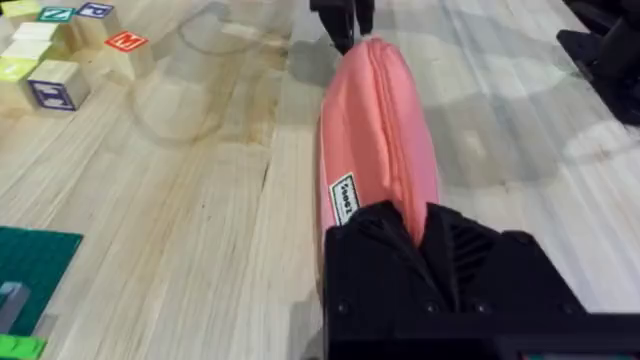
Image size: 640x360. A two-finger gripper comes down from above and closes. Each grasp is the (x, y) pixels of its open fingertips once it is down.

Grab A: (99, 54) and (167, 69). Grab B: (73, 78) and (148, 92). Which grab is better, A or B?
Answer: A

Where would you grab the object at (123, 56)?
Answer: [[114, 75], [153, 53]]

